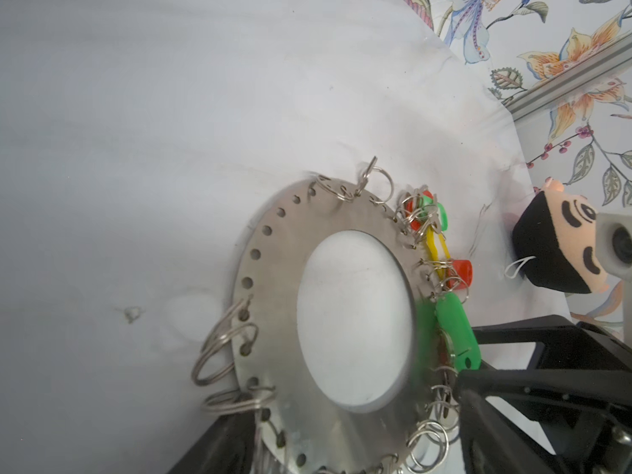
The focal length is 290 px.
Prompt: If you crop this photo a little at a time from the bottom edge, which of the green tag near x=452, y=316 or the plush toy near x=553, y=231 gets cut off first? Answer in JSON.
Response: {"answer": "the green tag"}

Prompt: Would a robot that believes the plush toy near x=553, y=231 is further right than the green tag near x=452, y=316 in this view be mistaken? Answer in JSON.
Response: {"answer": "no"}

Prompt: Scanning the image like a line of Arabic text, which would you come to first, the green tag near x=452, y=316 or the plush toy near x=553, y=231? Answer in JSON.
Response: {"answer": "the plush toy"}

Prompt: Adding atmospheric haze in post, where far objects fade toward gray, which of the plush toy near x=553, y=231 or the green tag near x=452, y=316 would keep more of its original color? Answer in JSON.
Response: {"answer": "the green tag"}

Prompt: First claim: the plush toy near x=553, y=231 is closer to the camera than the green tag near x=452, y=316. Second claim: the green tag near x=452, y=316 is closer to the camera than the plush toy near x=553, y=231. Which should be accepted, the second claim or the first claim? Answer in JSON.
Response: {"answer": "the second claim"}

